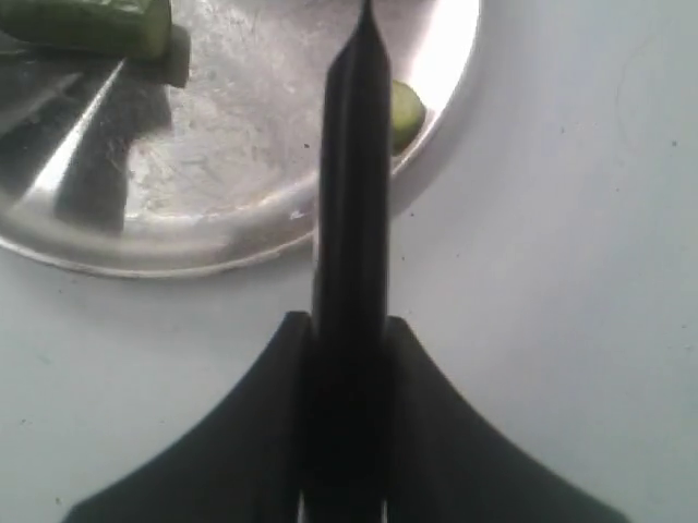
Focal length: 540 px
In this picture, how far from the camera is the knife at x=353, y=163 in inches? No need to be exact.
4 inches
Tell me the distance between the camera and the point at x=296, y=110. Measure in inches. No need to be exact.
9 inches
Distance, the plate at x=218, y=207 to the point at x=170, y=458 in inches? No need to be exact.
6 inches
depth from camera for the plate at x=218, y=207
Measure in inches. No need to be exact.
9 inches
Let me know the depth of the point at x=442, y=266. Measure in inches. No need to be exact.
9 inches
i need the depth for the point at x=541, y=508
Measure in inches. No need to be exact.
2 inches
